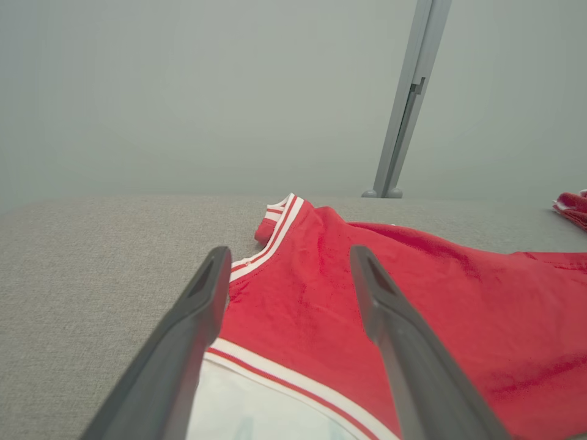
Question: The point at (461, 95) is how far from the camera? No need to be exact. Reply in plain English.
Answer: The z-distance from the camera to the point at (461, 95) is 66 centimetres.

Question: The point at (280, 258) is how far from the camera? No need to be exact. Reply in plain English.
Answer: The z-distance from the camera to the point at (280, 258) is 26 centimetres.

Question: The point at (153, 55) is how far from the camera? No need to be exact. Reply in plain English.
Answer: The z-distance from the camera to the point at (153, 55) is 55 centimetres.

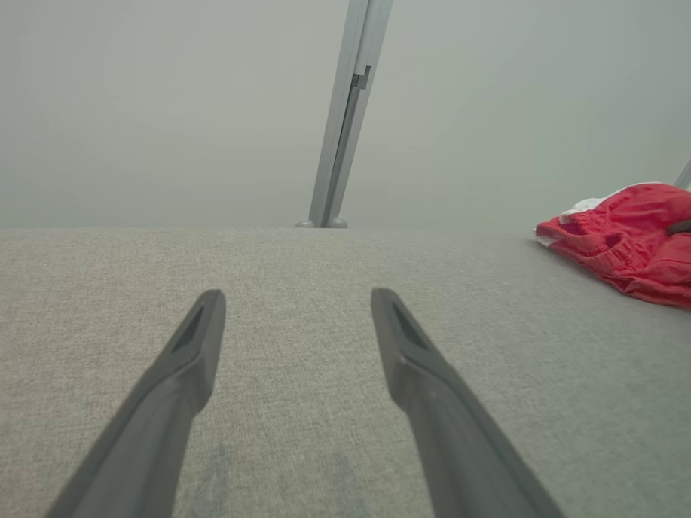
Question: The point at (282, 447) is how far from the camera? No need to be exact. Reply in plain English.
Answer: The z-distance from the camera to the point at (282, 447) is 15 centimetres.

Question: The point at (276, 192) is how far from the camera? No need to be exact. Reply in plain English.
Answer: The z-distance from the camera to the point at (276, 192) is 62 centimetres.

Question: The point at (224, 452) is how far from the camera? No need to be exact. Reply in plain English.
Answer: The z-distance from the camera to the point at (224, 452) is 14 centimetres.

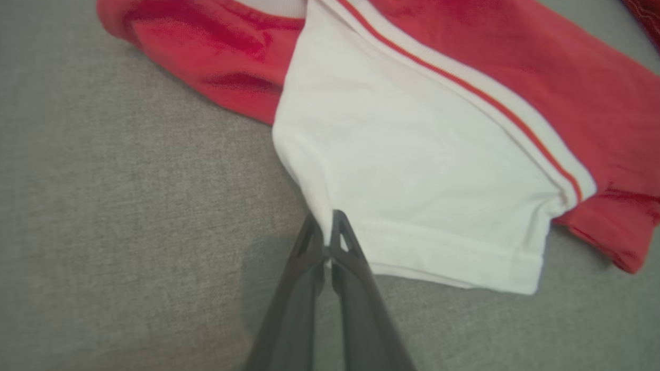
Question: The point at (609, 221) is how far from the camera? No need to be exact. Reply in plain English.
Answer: The z-distance from the camera to the point at (609, 221) is 13 centimetres.

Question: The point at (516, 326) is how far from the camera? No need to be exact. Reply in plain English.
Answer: The z-distance from the camera to the point at (516, 326) is 12 centimetres.

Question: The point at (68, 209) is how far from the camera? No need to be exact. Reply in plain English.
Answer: The z-distance from the camera to the point at (68, 209) is 10 centimetres.

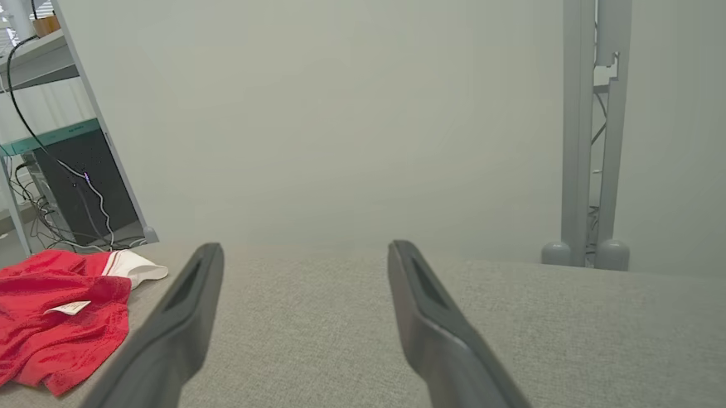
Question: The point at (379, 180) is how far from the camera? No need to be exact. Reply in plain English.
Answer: The z-distance from the camera to the point at (379, 180) is 73 centimetres.

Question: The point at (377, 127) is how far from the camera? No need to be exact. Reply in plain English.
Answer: The z-distance from the camera to the point at (377, 127) is 69 centimetres.

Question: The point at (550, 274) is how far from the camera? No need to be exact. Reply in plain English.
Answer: The z-distance from the camera to the point at (550, 274) is 40 centimetres.

